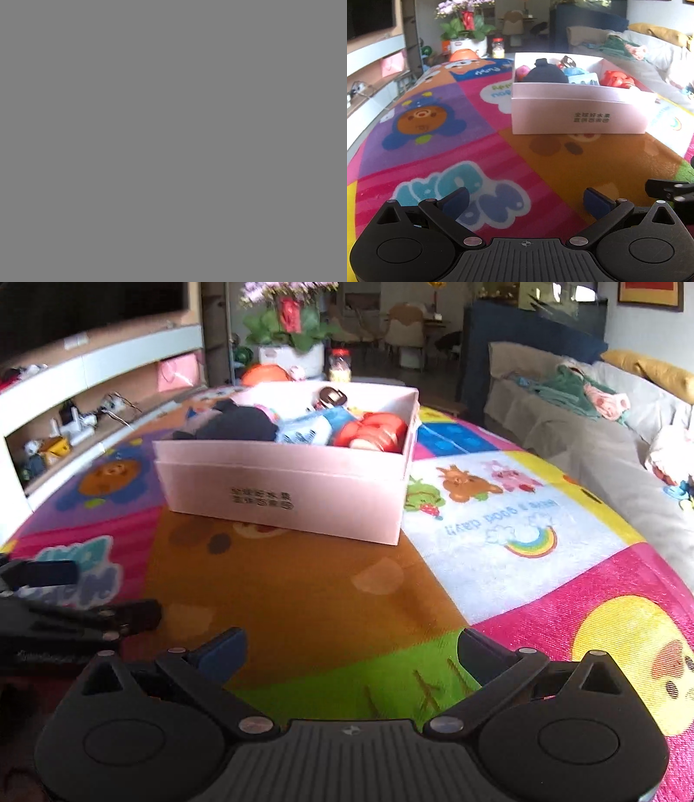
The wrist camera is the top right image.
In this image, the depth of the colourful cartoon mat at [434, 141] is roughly 218 mm.
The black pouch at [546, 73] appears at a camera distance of 220 mm.
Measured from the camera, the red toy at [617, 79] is 223 mm away.
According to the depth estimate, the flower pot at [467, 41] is 978 mm from the camera.
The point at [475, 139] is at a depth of 222 mm.
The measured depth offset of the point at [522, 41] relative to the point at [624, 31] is 2074 mm.
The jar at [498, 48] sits 1096 mm from the camera.
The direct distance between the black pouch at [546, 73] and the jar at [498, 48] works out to 1045 mm.
